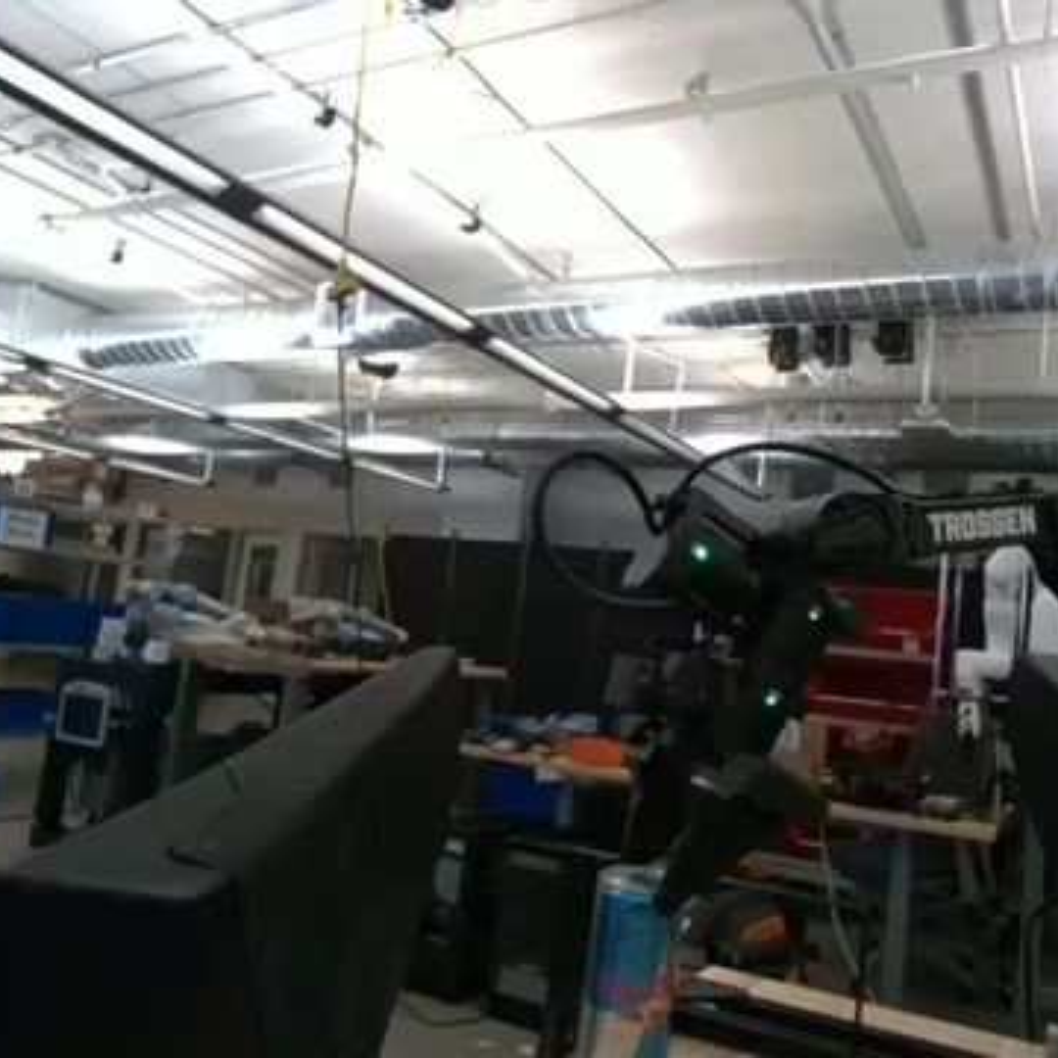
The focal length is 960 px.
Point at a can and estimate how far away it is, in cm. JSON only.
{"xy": [630, 956], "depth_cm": 52.3}
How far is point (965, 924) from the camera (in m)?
3.30
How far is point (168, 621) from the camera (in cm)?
367.4
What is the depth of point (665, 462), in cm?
517.9
